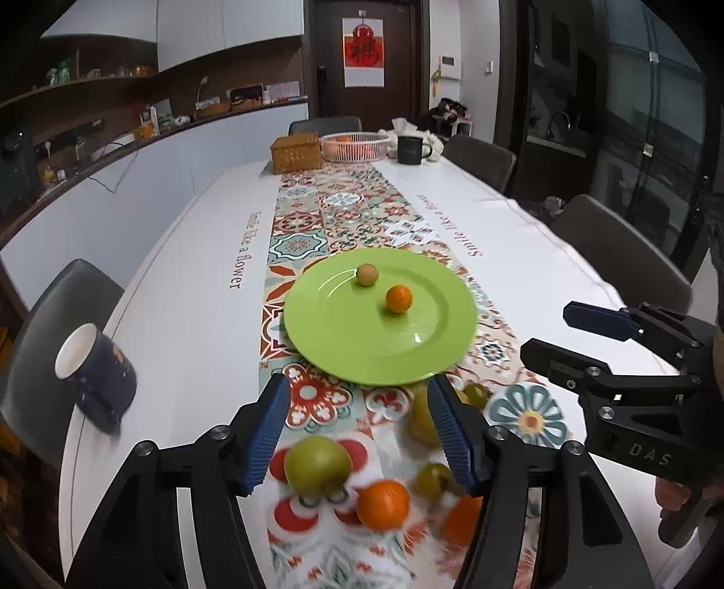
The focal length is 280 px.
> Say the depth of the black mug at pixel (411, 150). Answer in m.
The black mug at pixel (411, 150) sits about 0.787 meters away.
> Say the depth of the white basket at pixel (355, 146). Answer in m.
The white basket at pixel (355, 146) sits about 0.808 meters away.
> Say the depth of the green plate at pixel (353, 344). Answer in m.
The green plate at pixel (353, 344) sits about 0.286 meters away.
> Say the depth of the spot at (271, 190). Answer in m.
The spot at (271, 190) sits about 0.671 meters away.
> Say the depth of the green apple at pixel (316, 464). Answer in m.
The green apple at pixel (316, 464) sits about 0.161 meters away.
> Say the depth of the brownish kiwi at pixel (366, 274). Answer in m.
The brownish kiwi at pixel (366, 274) sits about 0.341 meters away.
